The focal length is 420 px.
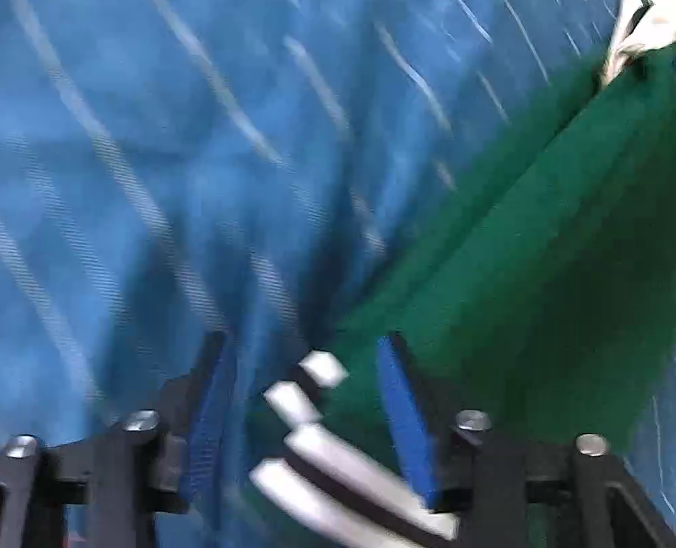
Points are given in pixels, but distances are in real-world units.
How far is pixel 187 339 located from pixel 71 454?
6.7 cm

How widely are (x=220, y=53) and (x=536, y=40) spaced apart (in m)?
0.167

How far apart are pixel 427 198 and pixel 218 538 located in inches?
6.33

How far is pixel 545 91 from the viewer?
7.24 inches

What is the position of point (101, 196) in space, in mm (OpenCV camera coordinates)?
(-76, -24, 118)

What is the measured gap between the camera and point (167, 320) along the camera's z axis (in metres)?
0.129

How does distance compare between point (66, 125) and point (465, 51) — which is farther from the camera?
point (465, 51)

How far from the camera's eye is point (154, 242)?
126 millimetres

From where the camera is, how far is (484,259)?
6.14 inches

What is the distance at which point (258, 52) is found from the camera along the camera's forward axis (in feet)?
0.439

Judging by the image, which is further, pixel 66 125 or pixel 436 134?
pixel 436 134

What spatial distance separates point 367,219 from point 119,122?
3.74 inches

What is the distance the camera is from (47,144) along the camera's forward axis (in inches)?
4.32

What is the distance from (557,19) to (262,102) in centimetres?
19.1

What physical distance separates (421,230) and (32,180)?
144mm

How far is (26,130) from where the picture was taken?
4.20 inches

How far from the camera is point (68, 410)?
11.8 cm

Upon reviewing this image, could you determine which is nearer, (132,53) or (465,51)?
(132,53)

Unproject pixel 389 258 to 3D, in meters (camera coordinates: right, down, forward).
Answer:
(0.020, -0.006, 0.158)

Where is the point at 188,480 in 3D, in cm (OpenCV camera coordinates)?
(-2.6, 3.9, 6.7)

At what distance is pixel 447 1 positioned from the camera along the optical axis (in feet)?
0.534
